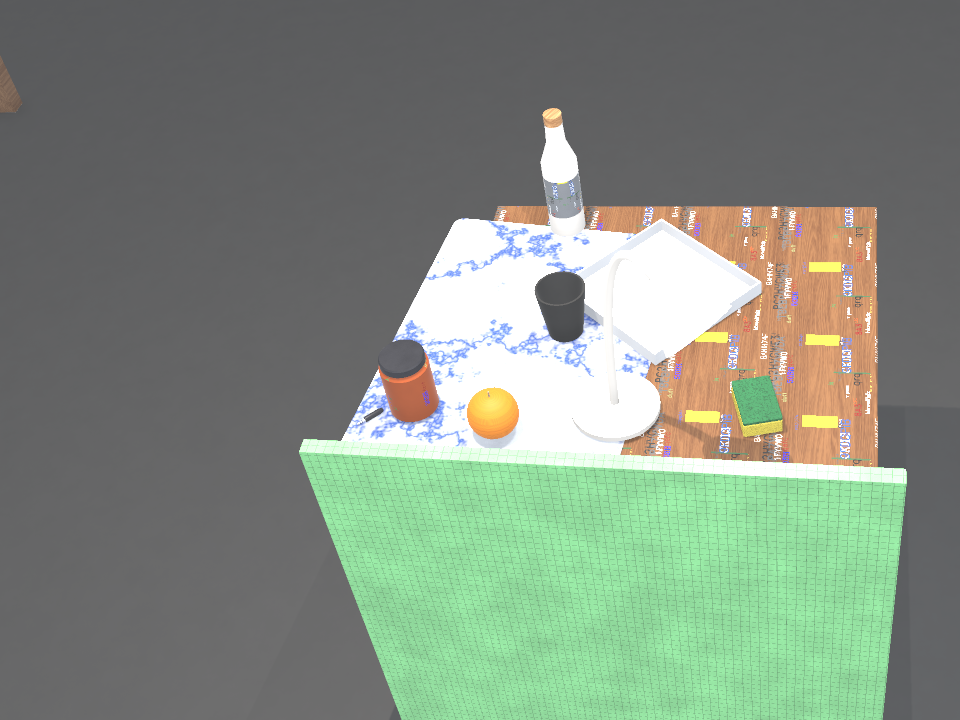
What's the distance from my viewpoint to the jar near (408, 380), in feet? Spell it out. six feet
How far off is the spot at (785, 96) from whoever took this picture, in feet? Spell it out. twelve feet
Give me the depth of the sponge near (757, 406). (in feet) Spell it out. six feet
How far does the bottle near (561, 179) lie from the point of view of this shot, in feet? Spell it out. seven feet
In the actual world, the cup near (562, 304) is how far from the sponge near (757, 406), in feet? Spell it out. one foot
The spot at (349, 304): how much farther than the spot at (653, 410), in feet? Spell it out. four feet
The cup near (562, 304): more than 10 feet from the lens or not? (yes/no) no
